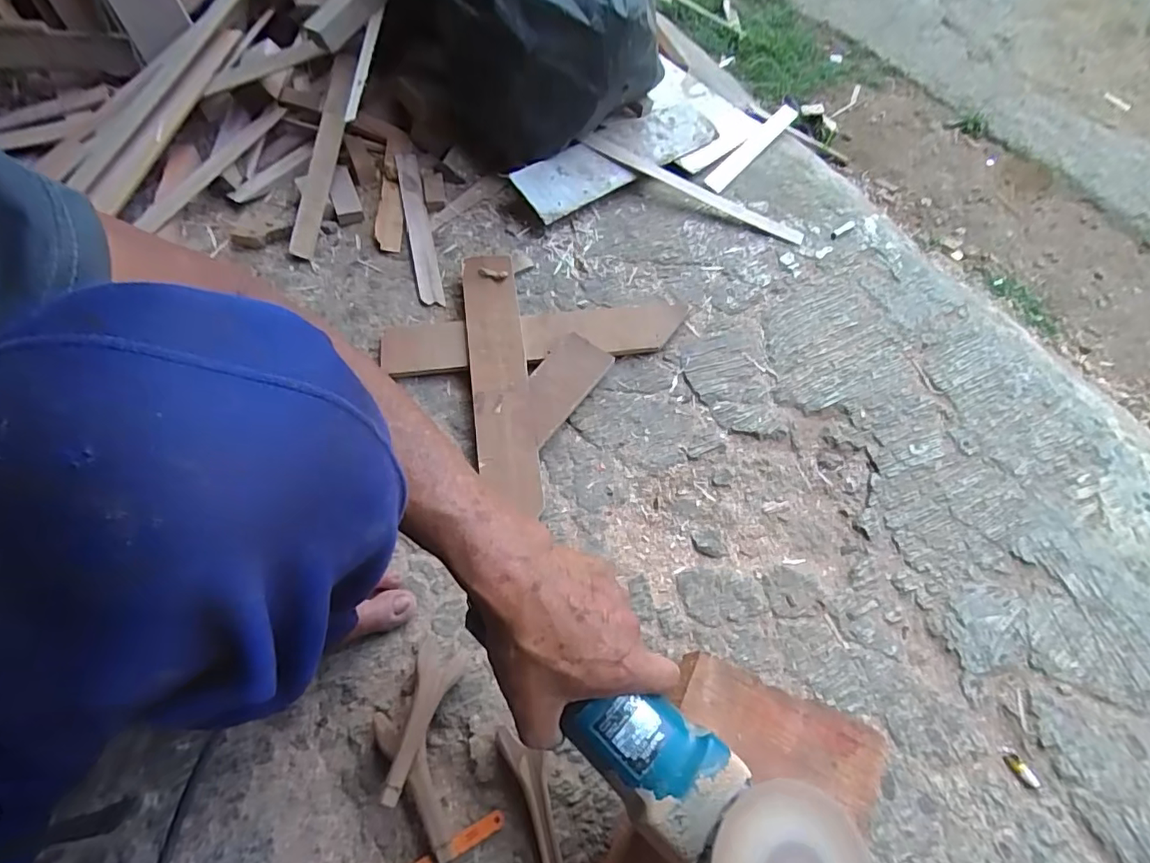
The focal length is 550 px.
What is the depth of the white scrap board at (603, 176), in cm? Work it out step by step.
Opposite edges: (526, 202), (701, 114)
Physical span ≈ 27.7 cm
Span in pixels = √((701 − 526)² + (202 − 114)²) = 196 px
Distance from the camera = focal length × physical span ÷ span in pixels = 550 × 27.7 ÷ 196 = 77.7 cm
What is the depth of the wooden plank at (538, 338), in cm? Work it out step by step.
Opposite edges: (379, 353), (680, 324)
Physical span ≈ 35.5 cm
Span in pixels = √((680 − 379)² + (353 − 324)²) = 302 px
Distance from the camera = focal length × physical span ÷ span in pixels = 550 × 35.5 ÷ 302 = 64.7 cm
